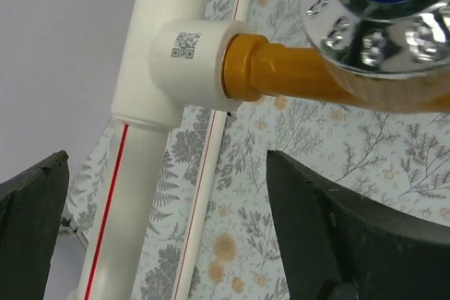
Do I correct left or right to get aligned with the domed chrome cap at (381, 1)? right
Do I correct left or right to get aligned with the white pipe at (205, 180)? right
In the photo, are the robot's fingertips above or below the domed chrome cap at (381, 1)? below
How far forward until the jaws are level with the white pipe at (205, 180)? around 21.2 cm
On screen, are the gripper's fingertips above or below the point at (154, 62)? below
